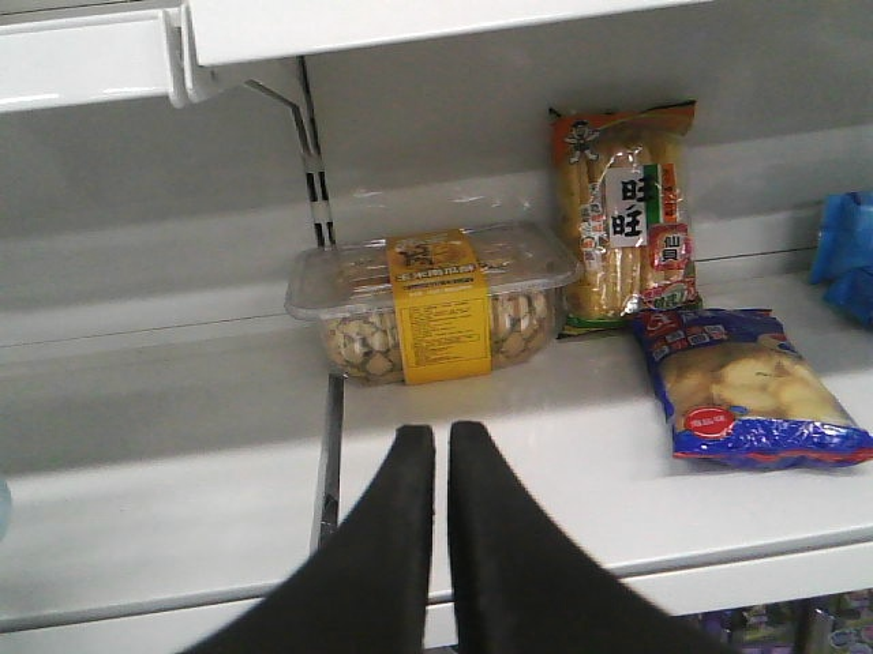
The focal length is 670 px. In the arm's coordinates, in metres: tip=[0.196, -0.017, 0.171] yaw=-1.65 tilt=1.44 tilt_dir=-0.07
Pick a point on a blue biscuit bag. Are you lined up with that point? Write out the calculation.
Blue biscuit bag: pixel (745, 388)
Where the gripper would land if lowered vertically: below the picture
Gap right in the picture ~ 0.189 m
Gap up in the picture ~ 0.273 m
Picture right, in the arm's axes = (cos(yaw), sin(yaw)) = (cos(-1.65), sin(-1.65)) = (-0.079, -0.997)
Picture up, in the arm's axes = (-sin(yaw), cos(yaw)) = (0.997, -0.079)
Move = gap right * picture right + gap up * picture up = 0.189 * (-0.079, -0.997) + 0.273 * (0.997, -0.079) = (0.257, -0.210) m
New position = tip + move = (0.196, -0.017) + (0.257, -0.210) = (0.453, -0.227) m
Length of the move = sqrt(0.257**2 + (-0.210)**2) = 0.332 m
Lined up (within 0.02 m)? 0.332 >= 0.02, so no
